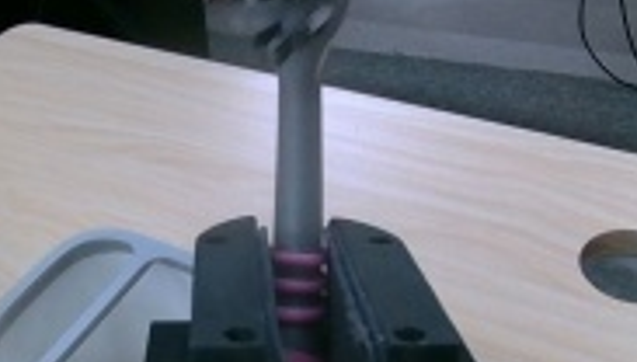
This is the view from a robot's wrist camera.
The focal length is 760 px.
Input: Which is more close to camera, the toothbrush at (x=287, y=29) or the surface at (x=516, y=301)?
Output: The toothbrush at (x=287, y=29) is the nearer one.
Input: What's the depth to the surface at (x=26, y=151)?
Output: Looks like 53.3 cm.
Input: closer to camera: the surface at (x=562, y=210) or the surface at (x=116, y=140)?
Output: The surface at (x=562, y=210) is closer to the camera.
Input: What distance is the surface at (x=137, y=224) from the camera at?
Output: The surface at (x=137, y=224) sits about 46.2 cm away.
Input: For this image, determine the depth of the surface at (x=88, y=179).
Output: Maybe 50.1 cm.
Input: Distance of the surface at (x=248, y=189) from the lens?
Output: Its depth is about 47.5 cm.
